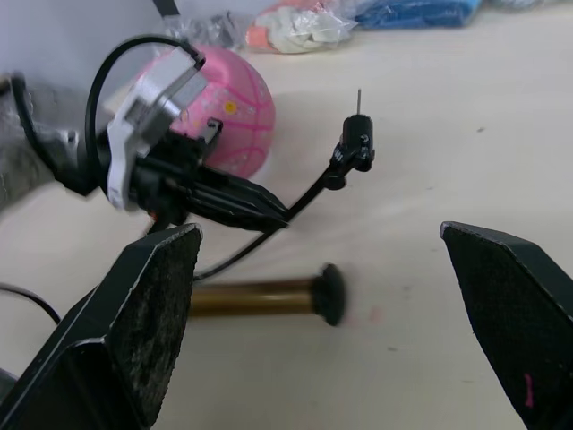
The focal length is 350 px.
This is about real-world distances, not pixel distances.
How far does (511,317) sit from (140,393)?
74 mm

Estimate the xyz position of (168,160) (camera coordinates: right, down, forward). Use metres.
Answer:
(-0.074, -0.032, 0.221)

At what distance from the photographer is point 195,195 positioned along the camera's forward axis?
0.231 metres

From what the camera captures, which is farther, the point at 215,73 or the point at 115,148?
the point at 215,73

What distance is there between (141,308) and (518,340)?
7.4cm

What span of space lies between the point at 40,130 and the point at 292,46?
0.498 metres

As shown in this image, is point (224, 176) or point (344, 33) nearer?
point (224, 176)

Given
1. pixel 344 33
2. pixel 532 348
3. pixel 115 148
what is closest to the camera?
pixel 532 348

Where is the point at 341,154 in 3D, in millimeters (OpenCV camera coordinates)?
(31, -32, 197)

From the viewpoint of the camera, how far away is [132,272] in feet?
0.217

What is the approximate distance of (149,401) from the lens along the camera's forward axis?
2.64 inches

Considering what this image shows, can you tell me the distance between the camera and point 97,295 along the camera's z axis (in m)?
0.062

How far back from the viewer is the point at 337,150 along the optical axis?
0.199 metres

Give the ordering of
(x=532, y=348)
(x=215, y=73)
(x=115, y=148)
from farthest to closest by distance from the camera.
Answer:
1. (x=215, y=73)
2. (x=115, y=148)
3. (x=532, y=348)

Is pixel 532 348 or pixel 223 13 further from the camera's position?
pixel 223 13

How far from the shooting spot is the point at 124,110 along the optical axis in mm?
194

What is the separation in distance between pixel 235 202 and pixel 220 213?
0.53 inches

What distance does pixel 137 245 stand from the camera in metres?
0.075

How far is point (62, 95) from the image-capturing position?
0.781 feet

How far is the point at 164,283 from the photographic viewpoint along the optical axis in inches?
2.95

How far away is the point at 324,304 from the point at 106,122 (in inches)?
7.81

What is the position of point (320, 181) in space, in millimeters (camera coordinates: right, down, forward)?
(21, -19, 219)
